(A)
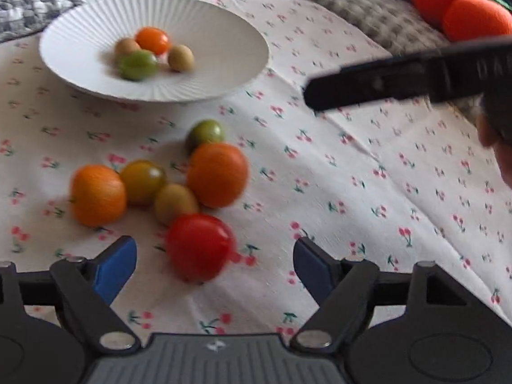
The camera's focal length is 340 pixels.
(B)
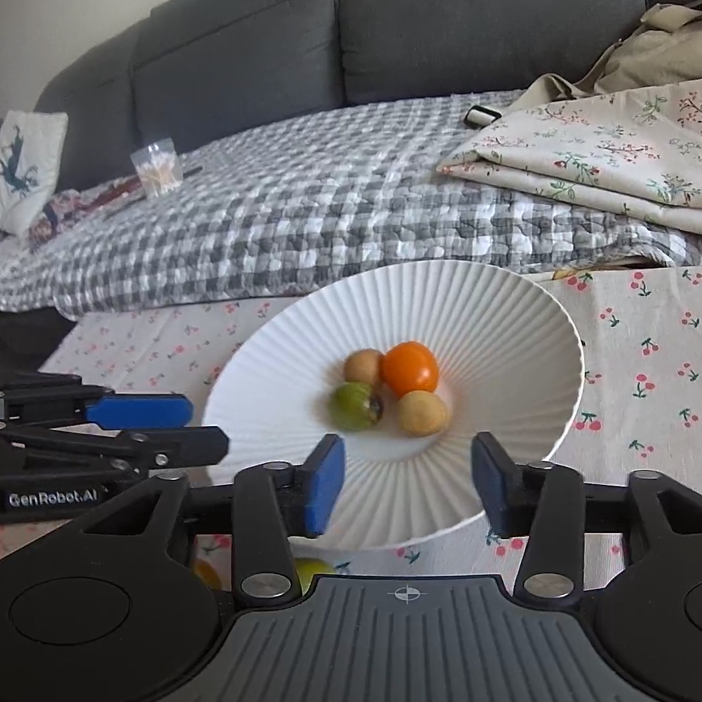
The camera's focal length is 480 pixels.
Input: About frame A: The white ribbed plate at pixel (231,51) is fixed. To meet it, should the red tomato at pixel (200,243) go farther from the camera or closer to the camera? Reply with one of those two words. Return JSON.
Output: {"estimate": "farther"}
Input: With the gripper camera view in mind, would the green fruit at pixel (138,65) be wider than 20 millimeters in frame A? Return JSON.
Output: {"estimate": true}
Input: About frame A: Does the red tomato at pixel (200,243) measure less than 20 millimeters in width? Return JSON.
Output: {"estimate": false}
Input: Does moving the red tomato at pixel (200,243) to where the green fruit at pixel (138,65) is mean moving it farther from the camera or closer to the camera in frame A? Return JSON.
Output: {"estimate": "farther"}
